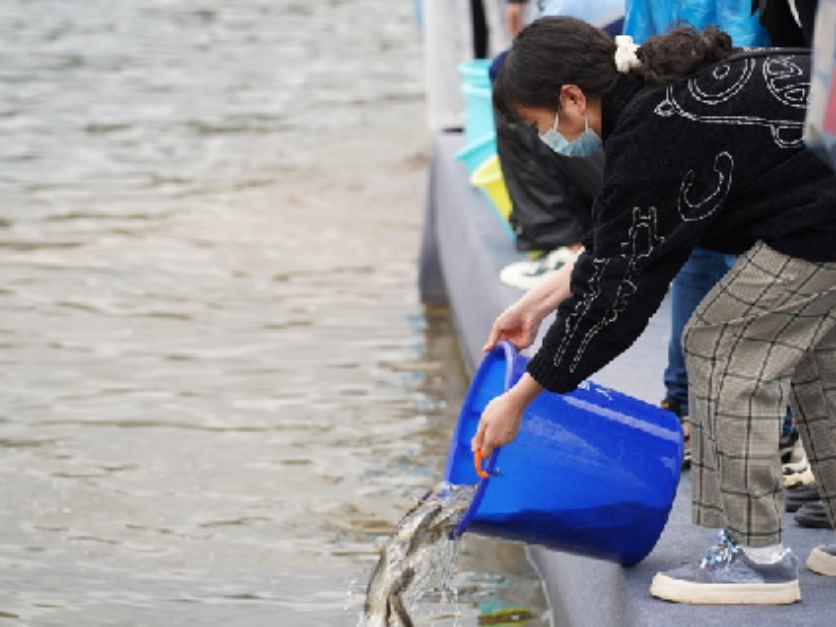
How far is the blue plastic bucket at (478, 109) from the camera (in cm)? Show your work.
Edges: (469, 83), (472, 142)
Real size ≈ 20.9 cm
Apparent size = √((472 − 469)² + (142 − 83)²) = 59 px
Focal length ≈ 3910 px
Depth = focal length × real size / apparent size = 3910 × 20.9 / 59 = 1385.1 cm
